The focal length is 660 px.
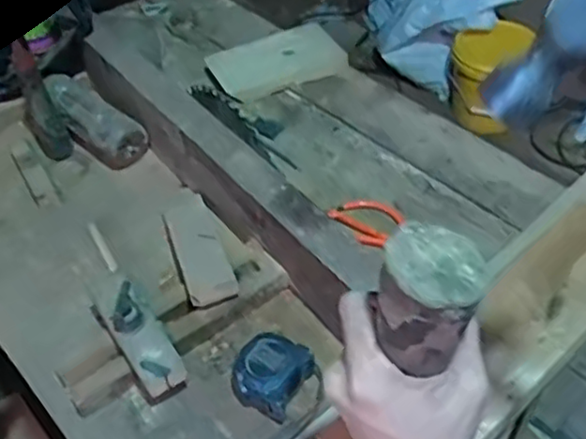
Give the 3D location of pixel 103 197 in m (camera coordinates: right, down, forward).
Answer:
(-0.239, -0.028, 0.839)

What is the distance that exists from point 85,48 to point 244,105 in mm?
234

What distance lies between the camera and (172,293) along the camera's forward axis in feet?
2.412

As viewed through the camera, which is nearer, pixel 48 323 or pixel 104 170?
pixel 48 323

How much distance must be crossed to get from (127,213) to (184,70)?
33.2 centimetres

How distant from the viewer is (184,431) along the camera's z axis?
62.1 centimetres

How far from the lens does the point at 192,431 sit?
0.621 m

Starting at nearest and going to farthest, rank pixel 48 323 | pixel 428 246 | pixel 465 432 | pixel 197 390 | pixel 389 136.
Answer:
pixel 428 246 < pixel 465 432 < pixel 197 390 < pixel 48 323 < pixel 389 136

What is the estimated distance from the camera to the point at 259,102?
3.134 feet

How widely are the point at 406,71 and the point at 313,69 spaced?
4.211ft

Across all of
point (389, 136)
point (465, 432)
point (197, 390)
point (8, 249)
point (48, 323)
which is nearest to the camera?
point (465, 432)

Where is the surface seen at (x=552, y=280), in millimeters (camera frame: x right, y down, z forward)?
(237, 55, 597)

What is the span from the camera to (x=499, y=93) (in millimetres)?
281

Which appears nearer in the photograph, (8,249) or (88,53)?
(8,249)

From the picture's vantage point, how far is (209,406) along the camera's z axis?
0.637 metres

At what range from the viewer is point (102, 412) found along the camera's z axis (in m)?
0.635

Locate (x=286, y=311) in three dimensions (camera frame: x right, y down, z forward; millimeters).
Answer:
(-7, 99, 709)

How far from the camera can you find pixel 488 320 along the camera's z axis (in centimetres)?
56.4

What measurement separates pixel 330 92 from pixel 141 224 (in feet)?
1.176

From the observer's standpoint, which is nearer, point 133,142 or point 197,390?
point 197,390

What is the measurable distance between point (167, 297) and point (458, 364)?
1.475 ft

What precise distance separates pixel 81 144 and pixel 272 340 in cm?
45.1

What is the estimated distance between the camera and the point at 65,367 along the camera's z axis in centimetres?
67.1
